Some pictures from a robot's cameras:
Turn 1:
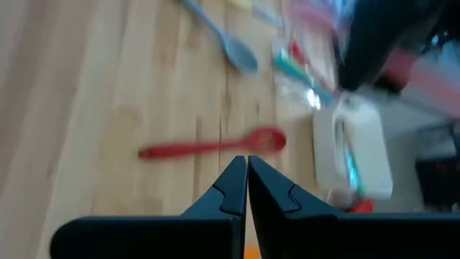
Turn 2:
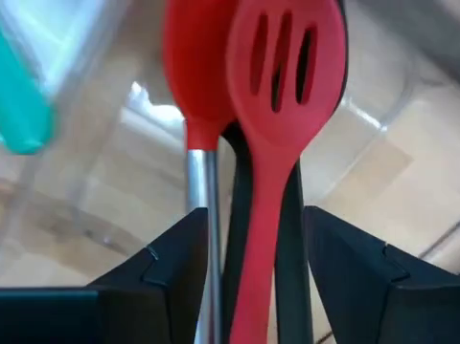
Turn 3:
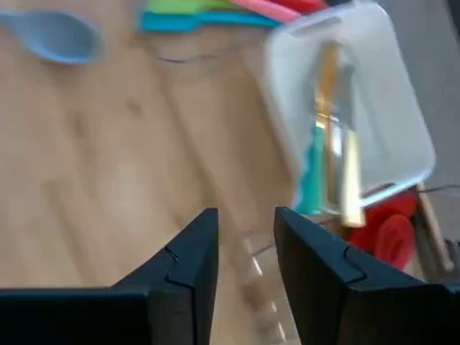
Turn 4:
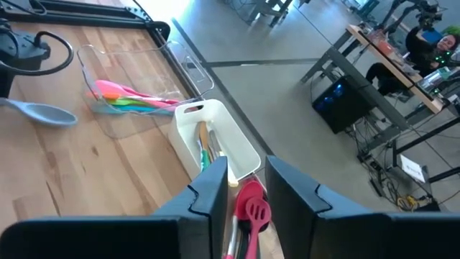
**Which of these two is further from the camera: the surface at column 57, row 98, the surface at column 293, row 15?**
surface at column 293, row 15

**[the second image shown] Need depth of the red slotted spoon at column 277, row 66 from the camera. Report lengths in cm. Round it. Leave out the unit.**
15

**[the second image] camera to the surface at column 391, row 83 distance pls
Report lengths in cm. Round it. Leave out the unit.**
19

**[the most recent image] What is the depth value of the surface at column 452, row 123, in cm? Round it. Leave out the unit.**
248

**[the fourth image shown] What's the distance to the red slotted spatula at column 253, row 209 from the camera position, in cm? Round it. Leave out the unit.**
47

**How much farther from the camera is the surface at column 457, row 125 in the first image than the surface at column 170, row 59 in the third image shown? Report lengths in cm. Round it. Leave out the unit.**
206

